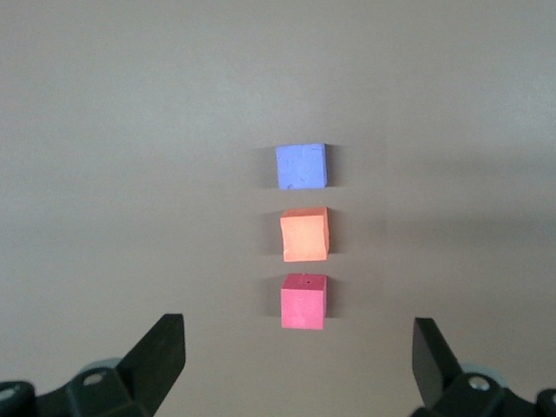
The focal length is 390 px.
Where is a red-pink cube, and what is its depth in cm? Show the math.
Pixel: (304, 291)
Opposite edges: (302, 328), (304, 273)
Size in pixels = √((304 − 302)² + (328 − 273)²) = 55 px
Actual size ≈ 7.8 cm
Distance = focal length × actual size / size in pixels = 390 × 7.8 / 55 = 55.3 cm
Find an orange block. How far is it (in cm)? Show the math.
Pixel: (304, 226)
Opposite edges: (282, 235), (328, 233)
Size in pixels = √((328 − 282)² + (235 − 233)²) = 46 px
Actual size ≈ 6.3 cm
Distance = focal length × actual size / size in pixels = 390 × 6.3 / 46 = 53.4 cm
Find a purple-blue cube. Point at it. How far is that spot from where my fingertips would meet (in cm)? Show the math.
Where the fingertips would meet: at (299, 339), depth ≈ 16.4 cm
Purple-blue cube: at (299, 162), depth ≈ 51.8 cm
Ahead = object depth − fingertip depth = 51.8 − 16.4 = 35.4 cm
Right of the fingertips ≈ -2.3 cm
Down from the fingertips ≈ -10.2 cm
Total distance = √(ahead² + right² + down²) = √(35.4² + (-2.3)² + (-10.2)²) = 36.9 cm
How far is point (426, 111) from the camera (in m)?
0.55
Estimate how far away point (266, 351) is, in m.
0.62
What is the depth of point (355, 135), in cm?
56.4
